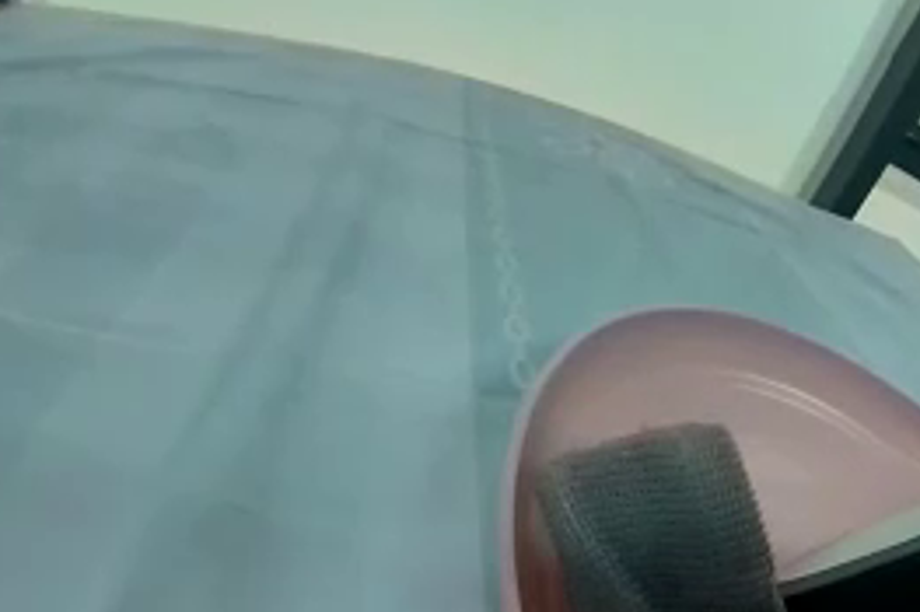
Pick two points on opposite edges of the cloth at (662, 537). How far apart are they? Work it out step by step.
Actual span ≈ 4.9 cm
Edge pixels: (560, 563), (760, 513)
Span in pixels = √((760 − 560)² + (563 − 513)²) = 206 px
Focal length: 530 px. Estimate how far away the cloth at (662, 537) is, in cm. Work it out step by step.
Depth = focal length × actual span / span in pixels = 530 × 4.9 / 206 = 12.6 cm
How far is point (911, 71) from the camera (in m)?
0.791
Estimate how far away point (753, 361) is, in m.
0.225
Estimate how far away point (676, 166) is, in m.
0.560
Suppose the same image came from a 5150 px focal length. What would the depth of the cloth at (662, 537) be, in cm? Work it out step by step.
Depth = focal length × actual span / span in pixels = 5150 × 4.9 / 206 = 122.5 cm
